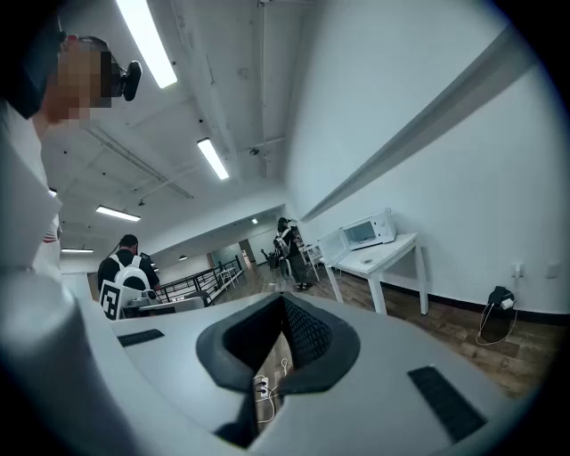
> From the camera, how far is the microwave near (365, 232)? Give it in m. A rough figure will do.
1.3 m.
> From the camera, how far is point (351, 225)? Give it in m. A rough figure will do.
1.2 m.
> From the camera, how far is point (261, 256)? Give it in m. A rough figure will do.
4.8 m.
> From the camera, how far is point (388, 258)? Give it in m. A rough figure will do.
0.7 m.
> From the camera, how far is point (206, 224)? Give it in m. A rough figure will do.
3.7 m.
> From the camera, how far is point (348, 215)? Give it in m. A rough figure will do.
1.9 m.
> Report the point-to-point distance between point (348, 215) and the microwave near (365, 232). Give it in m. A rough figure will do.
0.6 m.
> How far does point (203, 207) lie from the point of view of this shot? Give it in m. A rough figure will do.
3.8 m.
